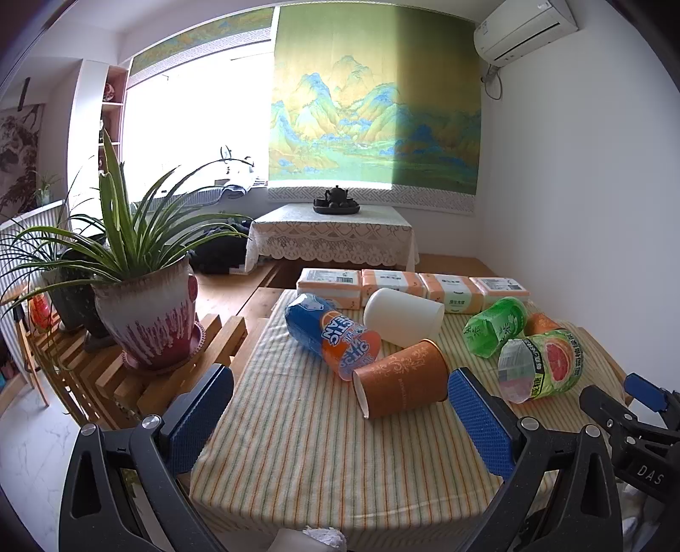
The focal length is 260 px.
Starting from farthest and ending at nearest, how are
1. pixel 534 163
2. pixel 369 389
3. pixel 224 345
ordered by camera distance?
1. pixel 534 163
2. pixel 224 345
3. pixel 369 389

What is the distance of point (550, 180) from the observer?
0.927 m

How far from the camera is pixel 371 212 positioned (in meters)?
1.370

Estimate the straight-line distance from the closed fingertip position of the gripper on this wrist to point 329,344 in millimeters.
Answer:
159

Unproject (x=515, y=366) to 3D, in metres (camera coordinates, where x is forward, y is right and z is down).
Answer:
(0.267, 0.219, 0.098)

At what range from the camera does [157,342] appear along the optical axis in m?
0.270

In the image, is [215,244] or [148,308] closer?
[148,308]

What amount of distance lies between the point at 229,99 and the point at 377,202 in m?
1.526

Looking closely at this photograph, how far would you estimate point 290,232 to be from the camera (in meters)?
1.120

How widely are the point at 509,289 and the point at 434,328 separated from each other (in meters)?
0.245

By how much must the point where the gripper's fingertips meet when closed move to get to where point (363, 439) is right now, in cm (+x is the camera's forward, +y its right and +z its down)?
(9.5, 2.2, 11.2)

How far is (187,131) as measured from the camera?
175.1 cm

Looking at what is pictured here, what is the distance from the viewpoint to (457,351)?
35.3cm

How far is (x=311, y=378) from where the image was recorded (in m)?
0.301

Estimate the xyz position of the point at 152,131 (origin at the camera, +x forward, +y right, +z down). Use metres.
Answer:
(1.739, -1.892, -1.578)

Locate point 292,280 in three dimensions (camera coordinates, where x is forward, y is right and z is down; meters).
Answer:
(1.432, -0.274, -0.052)

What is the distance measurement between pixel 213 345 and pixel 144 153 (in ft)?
9.097

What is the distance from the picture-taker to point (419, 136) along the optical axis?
148.6 cm

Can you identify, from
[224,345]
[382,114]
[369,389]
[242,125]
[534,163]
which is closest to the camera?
[369,389]

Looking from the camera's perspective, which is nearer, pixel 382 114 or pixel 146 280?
pixel 146 280

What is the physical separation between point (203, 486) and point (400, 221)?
1.189m

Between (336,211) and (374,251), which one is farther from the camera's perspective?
(336,211)

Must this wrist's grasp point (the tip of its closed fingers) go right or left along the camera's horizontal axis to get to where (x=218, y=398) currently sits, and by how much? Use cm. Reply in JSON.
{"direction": "left", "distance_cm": 5.0}

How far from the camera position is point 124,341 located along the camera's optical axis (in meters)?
0.244

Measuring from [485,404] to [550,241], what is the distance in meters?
1.376

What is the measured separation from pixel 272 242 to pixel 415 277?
82.9 cm

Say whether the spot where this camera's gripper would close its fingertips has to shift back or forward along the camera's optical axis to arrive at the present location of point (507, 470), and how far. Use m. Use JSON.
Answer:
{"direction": "back", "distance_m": 0.078}
